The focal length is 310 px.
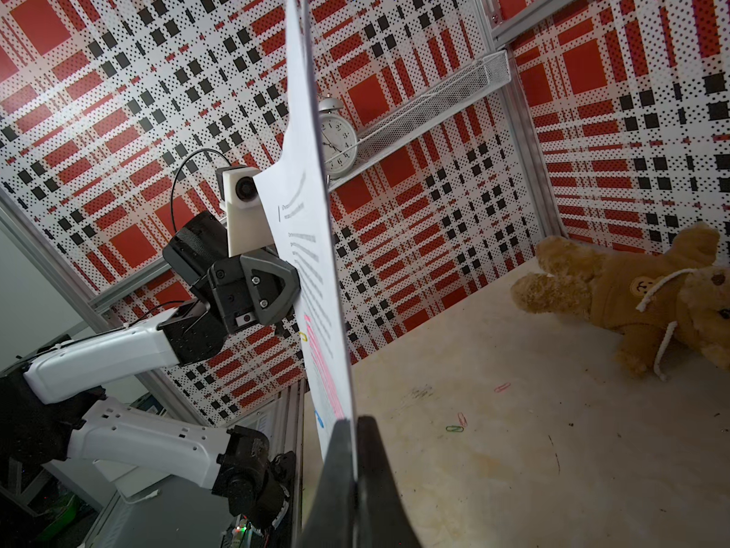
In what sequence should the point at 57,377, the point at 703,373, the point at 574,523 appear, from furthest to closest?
1. the point at 703,373
2. the point at 57,377
3. the point at 574,523

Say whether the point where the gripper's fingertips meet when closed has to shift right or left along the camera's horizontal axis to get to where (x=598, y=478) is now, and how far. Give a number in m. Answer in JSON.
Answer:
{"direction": "right", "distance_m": 0.266}

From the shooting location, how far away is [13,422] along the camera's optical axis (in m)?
0.357

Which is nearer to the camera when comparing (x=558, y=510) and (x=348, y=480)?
(x=348, y=480)

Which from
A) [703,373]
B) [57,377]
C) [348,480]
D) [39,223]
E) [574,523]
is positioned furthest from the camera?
[39,223]

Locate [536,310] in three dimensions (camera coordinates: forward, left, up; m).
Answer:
(0.519, -0.282, -0.056)

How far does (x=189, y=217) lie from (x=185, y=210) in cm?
1.5

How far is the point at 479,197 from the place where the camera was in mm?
757

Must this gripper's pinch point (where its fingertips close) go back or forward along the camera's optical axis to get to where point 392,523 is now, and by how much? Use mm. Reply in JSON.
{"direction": "back", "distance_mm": 33}

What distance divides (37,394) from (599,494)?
665 mm

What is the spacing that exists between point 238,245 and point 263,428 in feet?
1.905

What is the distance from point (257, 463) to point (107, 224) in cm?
55.5

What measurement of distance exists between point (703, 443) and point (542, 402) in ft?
0.512

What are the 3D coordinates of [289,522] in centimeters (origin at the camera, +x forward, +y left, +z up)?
(49.3, 12.1, -37.1)

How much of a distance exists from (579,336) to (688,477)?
221 millimetres

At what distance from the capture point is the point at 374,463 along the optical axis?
0.077m

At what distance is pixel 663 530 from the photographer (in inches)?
12.09

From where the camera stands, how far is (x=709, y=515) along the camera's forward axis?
11.85 inches

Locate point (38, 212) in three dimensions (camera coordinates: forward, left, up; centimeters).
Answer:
(59.7, 66.7, 11.7)

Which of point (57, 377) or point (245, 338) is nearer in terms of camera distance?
point (57, 377)

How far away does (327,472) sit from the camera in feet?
0.247

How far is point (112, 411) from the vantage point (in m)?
0.426

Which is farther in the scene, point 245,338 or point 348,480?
point 245,338

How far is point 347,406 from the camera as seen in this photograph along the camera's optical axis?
0.303 feet

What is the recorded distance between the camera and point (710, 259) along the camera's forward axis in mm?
412

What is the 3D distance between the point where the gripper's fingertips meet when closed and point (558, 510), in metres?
0.391

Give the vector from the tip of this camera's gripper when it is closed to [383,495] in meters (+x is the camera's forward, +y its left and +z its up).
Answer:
(-0.027, -0.007, 0.004)
